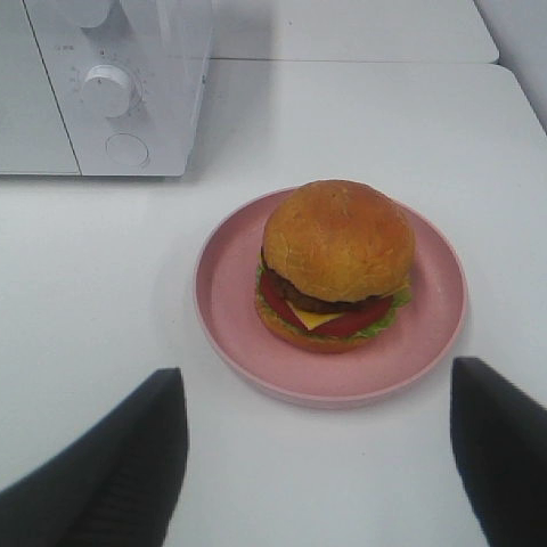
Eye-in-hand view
the microwave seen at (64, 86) or the burger closer to end-of-arm tool	the burger
the pink plate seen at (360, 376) lateral displacement from the fingertips	3.5 centimeters right
the pink plate offset from the gripper tips along pointing direction	24.4 centimeters
